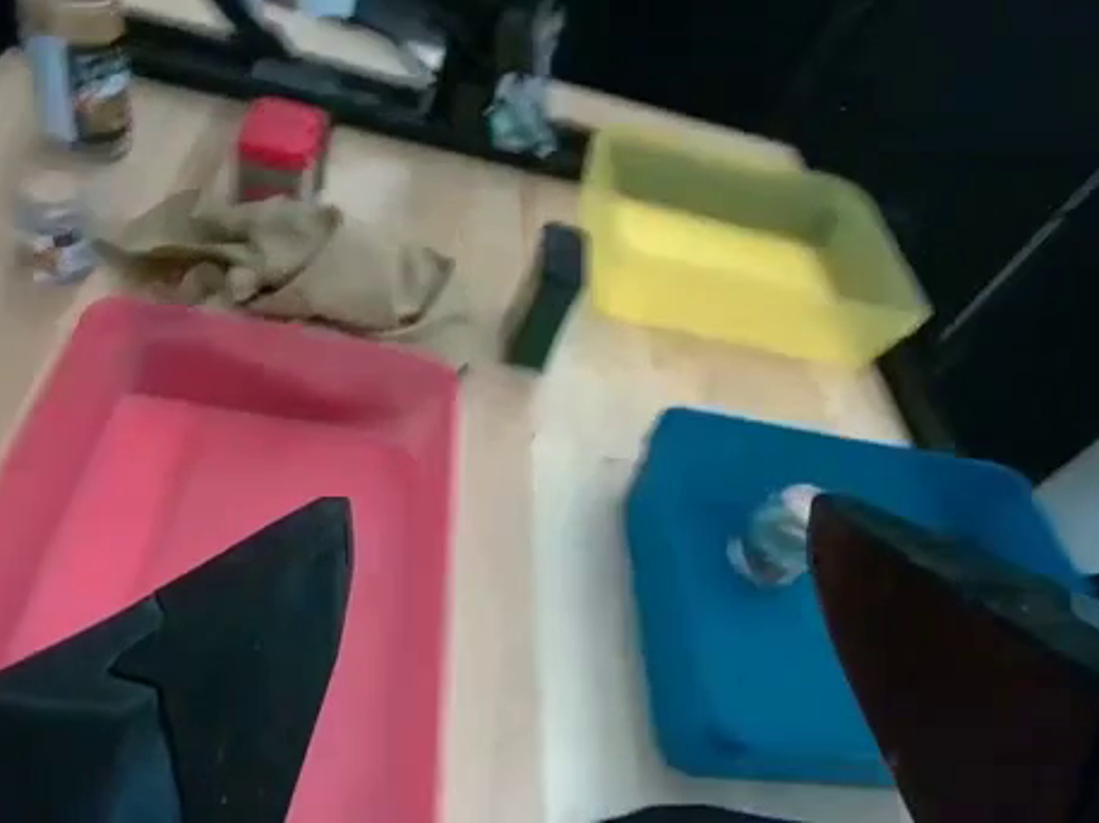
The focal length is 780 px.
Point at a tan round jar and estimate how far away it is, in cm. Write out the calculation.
Location: (70, 15)
Endpoints: (32, 65), (122, 50)
Size in pixels = sqrt((122 - 32)^2 + (65 - 50)^2) = 91 px
Actual size ≈ 5.5 cm
Depth = focal length * actual size / size in pixels = 780 * 5.5 / 91 = 47.1 cm
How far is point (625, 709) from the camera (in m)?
0.384
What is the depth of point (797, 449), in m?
0.463
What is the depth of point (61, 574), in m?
0.349
